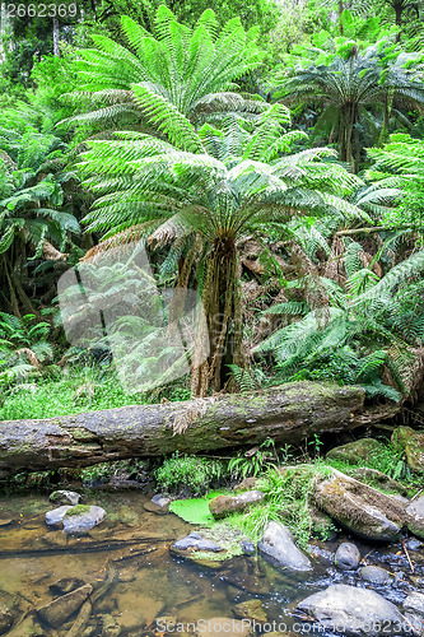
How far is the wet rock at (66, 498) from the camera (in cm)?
368.8
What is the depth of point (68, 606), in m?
2.37
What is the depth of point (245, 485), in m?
3.67
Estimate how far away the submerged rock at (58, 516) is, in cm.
335.1
